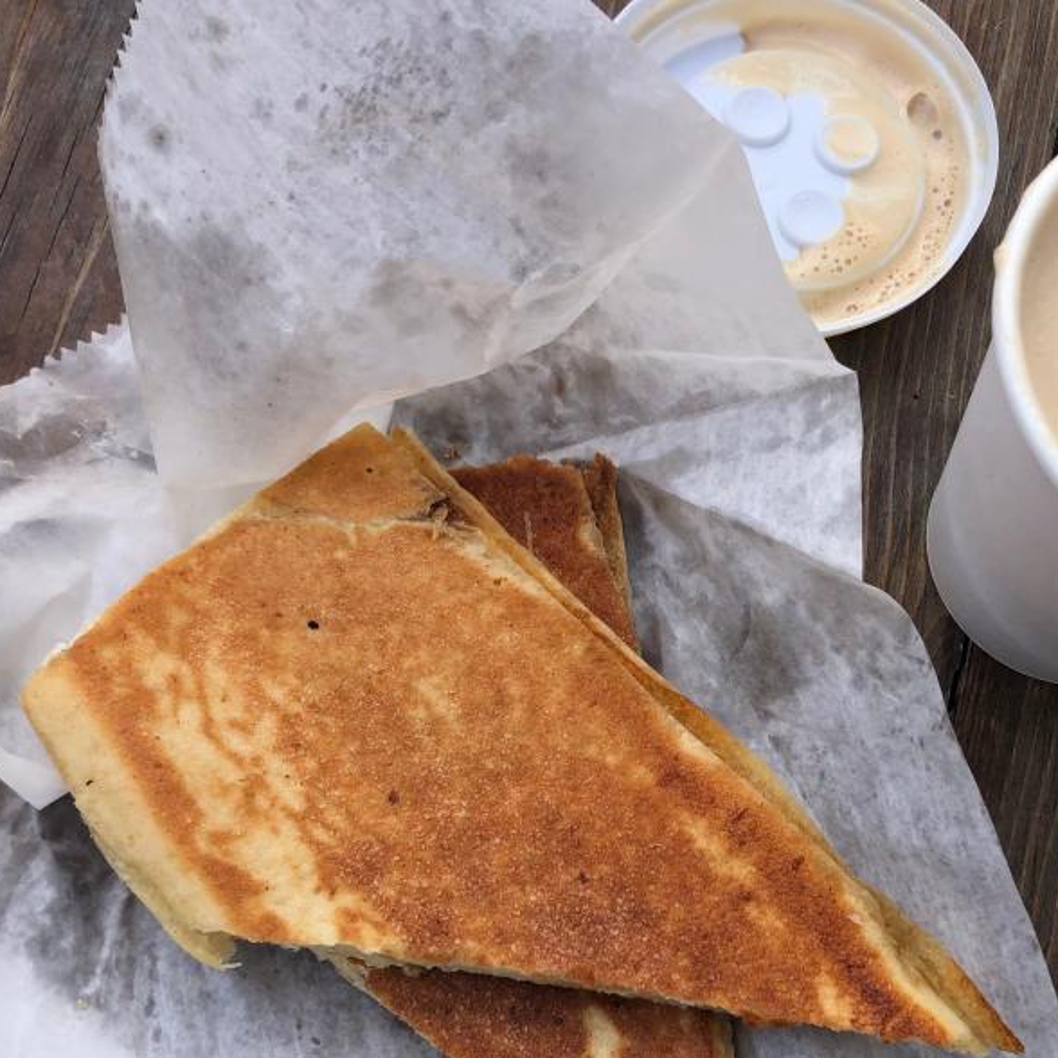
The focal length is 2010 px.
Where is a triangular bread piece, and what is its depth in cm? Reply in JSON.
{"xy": [456, 774], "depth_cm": 34.9}
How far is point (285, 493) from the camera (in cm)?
35.9
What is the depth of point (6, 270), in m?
0.403
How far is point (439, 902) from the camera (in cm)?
34.6
